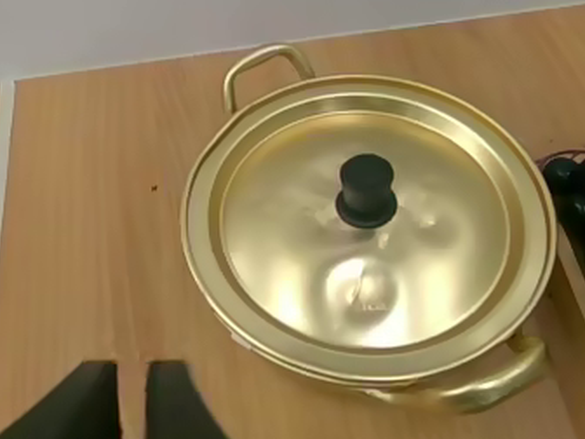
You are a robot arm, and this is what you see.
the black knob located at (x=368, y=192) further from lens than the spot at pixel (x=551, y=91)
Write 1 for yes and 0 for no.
0
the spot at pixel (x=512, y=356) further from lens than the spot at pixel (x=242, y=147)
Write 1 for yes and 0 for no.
0
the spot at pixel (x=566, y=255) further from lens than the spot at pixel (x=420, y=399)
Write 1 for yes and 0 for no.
1
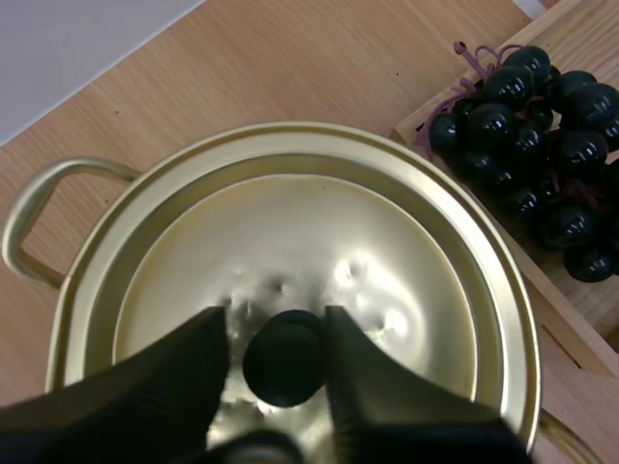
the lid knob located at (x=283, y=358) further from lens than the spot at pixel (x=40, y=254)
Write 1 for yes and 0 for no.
0
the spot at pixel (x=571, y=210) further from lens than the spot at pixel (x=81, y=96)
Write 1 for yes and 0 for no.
0
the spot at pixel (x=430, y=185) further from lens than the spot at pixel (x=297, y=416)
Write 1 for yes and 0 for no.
1
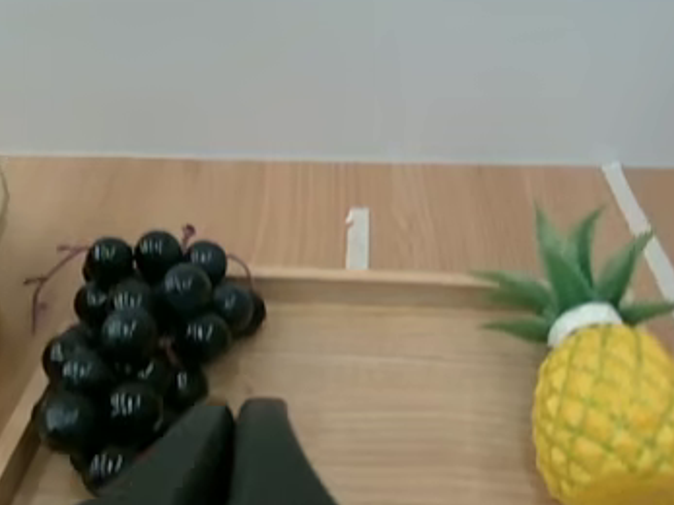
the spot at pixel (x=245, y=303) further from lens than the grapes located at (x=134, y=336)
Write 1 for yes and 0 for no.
1
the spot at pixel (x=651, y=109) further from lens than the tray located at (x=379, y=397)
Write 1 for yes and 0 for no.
1
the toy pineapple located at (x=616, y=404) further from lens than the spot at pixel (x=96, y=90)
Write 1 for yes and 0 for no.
0
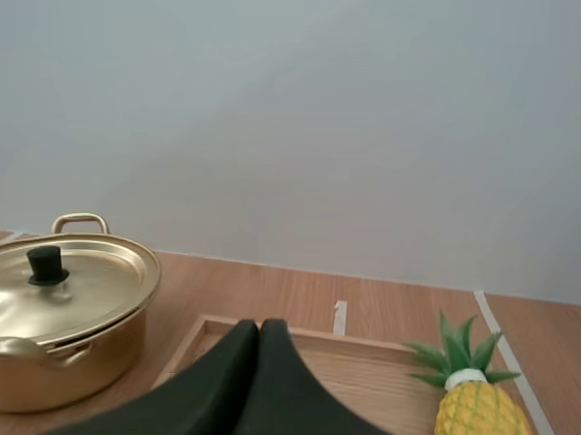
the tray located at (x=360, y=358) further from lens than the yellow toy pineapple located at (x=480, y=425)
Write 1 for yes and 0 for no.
1
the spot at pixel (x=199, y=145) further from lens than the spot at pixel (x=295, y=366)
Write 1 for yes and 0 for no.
1
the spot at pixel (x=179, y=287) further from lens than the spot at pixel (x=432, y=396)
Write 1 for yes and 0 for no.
1
